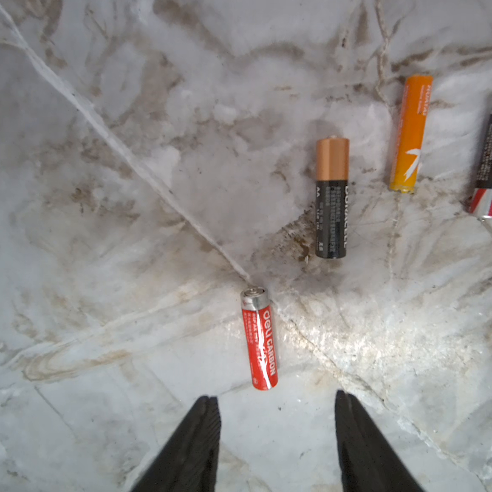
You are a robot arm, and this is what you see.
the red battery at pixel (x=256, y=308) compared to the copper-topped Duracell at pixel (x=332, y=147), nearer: The copper-topped Duracell.
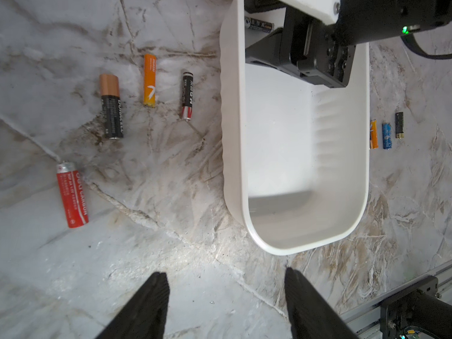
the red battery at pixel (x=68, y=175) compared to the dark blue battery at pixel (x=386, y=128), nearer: The red battery.
